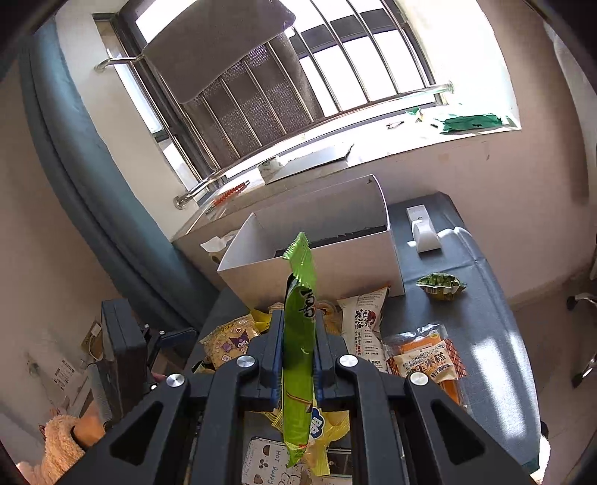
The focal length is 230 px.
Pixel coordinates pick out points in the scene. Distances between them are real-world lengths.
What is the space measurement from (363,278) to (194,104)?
3.509 ft

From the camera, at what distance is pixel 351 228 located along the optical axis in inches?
19.29

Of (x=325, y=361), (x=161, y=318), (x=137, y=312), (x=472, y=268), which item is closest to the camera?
(x=325, y=361)

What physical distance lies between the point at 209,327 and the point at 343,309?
0.329 metres

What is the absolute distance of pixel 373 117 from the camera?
0.842m

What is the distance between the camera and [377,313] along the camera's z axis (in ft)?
0.869

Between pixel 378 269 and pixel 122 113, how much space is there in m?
1.121

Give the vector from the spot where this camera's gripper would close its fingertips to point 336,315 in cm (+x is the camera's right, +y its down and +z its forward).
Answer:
(6.1, 4.7, 19.6)

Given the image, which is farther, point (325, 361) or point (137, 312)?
point (137, 312)

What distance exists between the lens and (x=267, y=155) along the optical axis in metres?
1.013

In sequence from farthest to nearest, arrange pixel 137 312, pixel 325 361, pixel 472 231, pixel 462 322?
pixel 137 312, pixel 472 231, pixel 462 322, pixel 325 361

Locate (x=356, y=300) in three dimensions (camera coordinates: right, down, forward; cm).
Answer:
(8.1, 5.5, 28.8)

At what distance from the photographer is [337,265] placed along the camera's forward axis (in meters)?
0.306

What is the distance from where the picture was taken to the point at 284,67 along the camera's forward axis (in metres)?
0.676

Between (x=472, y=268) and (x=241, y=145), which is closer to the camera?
(x=472, y=268)

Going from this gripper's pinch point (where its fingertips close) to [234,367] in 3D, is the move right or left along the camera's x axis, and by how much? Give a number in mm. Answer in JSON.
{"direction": "left", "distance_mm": 22}

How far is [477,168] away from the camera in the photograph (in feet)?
1.292

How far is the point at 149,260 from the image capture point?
666 millimetres

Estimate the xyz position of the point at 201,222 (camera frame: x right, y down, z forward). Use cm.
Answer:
(-32.1, -12.4, 74.7)

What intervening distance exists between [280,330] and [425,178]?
20.82 inches

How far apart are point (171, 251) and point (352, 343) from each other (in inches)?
28.04

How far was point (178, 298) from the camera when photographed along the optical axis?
29.67 inches

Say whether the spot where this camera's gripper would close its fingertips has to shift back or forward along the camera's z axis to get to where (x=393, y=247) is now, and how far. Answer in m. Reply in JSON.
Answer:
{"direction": "forward", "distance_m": 0.138}

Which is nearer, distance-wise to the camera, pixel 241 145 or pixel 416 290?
pixel 416 290

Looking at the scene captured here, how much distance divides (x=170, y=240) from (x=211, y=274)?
221 mm

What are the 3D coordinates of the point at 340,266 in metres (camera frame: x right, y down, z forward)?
(0.062, 0.011, 0.306)

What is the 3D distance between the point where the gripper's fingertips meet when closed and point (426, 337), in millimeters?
203
